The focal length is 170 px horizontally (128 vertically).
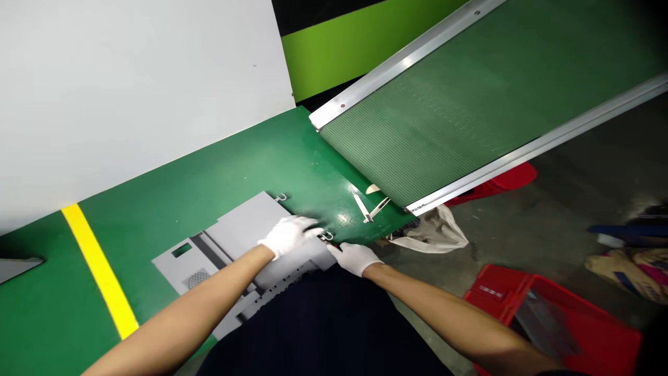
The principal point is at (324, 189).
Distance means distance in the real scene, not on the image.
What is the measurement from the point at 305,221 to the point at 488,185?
1151mm

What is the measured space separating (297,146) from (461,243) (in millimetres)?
920

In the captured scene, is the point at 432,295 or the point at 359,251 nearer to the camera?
the point at 432,295

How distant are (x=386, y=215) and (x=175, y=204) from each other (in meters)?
0.732

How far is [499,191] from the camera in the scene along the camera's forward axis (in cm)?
95.8

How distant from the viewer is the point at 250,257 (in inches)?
13.05

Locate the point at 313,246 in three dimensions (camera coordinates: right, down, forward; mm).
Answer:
(-32, 222, 486)

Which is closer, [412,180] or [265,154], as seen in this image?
[412,180]

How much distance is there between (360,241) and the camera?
0.531m

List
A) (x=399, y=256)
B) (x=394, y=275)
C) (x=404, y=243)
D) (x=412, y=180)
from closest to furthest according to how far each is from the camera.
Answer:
1. (x=394, y=275)
2. (x=412, y=180)
3. (x=404, y=243)
4. (x=399, y=256)

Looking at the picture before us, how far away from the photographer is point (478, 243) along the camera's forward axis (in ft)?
4.482

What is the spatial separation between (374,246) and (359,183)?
926 mm

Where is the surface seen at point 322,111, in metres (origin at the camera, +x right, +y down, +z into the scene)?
(-0.004, -0.313, 0.505)

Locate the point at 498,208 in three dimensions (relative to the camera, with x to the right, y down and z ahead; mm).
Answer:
(1496, 223, 1421)

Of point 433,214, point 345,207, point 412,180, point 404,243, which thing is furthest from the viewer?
point 433,214

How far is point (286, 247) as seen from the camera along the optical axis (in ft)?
1.178

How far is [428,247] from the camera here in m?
0.695

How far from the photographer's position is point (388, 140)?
0.481m

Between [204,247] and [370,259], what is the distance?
18.76 inches

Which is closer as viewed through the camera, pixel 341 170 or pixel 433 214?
pixel 341 170

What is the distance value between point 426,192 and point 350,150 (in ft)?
0.883

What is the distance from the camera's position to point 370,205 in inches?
22.18

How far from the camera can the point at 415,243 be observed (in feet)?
2.292
